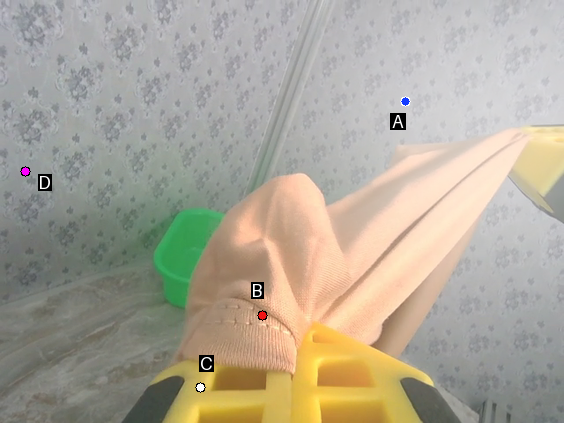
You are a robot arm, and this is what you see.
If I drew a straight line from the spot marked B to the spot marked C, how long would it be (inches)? 0.7 inches
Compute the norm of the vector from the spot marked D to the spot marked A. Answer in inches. Roughly 27.1 inches in a straight line.
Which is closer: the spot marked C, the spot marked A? Closer: the spot marked C
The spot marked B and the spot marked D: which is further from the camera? The spot marked D lies farther out.
